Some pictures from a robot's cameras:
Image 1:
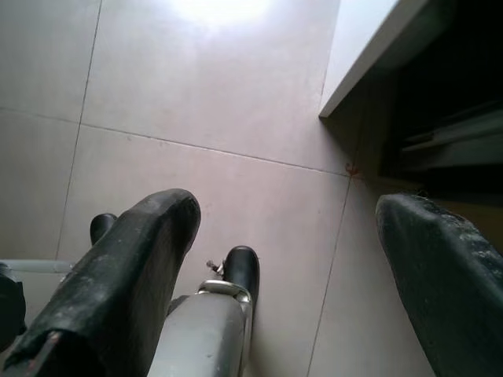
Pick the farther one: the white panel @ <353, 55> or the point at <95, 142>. The point at <95, 142>
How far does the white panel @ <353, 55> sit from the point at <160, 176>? 0.468 meters
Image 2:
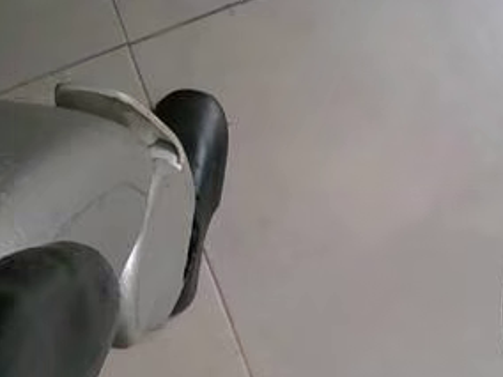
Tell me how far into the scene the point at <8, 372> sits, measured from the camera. 0.065 meters
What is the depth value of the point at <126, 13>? 0.614 meters
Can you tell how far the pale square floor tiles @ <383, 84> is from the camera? 0.630 meters
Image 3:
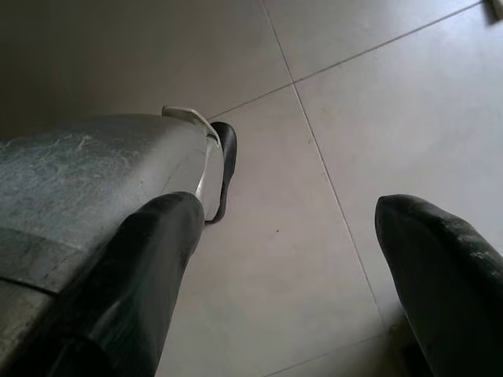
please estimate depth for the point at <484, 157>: 0.615 meters
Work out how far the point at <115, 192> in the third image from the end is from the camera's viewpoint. 0.704 meters
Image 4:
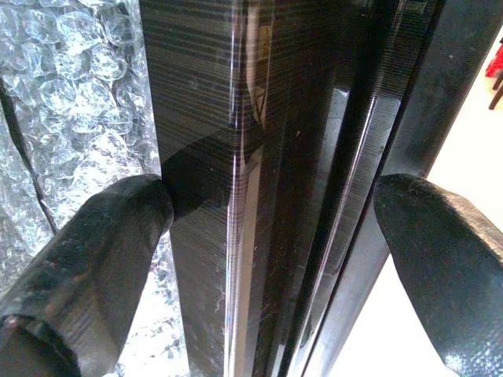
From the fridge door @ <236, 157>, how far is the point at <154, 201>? 0.022 meters
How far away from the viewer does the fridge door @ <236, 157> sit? 0.077 meters
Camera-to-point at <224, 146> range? 0.077 meters
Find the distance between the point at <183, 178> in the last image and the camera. 0.092 meters
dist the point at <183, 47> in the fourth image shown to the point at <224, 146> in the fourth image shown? 0.024 meters
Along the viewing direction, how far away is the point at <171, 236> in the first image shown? 0.080 meters
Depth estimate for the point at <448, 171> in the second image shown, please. 0.644 meters
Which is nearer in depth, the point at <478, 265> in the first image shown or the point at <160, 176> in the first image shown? The point at <478, 265> in the first image shown
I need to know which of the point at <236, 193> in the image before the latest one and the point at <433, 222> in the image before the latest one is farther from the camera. The point at <236, 193> in the image before the latest one
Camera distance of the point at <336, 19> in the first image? 0.635 meters
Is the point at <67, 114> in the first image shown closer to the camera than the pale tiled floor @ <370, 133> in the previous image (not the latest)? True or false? False
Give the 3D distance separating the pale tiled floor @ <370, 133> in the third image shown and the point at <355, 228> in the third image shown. 0.192 meters
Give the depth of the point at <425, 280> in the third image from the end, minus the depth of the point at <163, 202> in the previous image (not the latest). 0.576 meters
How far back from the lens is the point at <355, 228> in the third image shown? 0.650 meters
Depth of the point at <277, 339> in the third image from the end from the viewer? 0.660 meters
